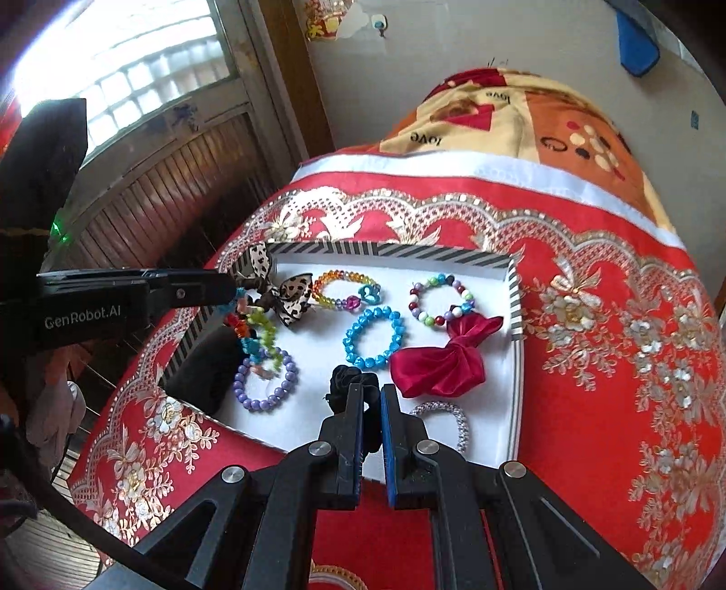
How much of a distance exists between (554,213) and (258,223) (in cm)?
46.6

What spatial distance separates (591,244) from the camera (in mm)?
255

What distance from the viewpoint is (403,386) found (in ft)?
0.674

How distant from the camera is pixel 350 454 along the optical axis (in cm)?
7.6

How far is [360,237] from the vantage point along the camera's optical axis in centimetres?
35.7

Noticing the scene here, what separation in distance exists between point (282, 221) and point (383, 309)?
268 mm

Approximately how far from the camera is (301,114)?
0.591m

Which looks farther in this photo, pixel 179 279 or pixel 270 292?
pixel 270 292

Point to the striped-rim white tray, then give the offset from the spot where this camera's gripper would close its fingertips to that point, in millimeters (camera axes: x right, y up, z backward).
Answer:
(390, 253), offset (27, 112, -171)

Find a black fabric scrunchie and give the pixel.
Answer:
[350, 379]

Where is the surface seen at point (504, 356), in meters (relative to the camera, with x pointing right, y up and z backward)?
(0.122, -0.030, -0.223)

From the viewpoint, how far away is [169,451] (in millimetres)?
222

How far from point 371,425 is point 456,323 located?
15.6 centimetres

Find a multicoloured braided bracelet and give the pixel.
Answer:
[254, 331]

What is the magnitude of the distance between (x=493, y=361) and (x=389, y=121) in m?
0.687

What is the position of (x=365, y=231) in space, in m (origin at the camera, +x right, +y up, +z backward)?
(0.001, 0.120, -0.357)

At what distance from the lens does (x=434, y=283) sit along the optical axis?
28.4cm

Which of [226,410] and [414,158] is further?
[414,158]

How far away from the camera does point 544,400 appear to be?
194 mm

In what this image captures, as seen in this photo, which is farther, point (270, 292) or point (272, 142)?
point (272, 142)
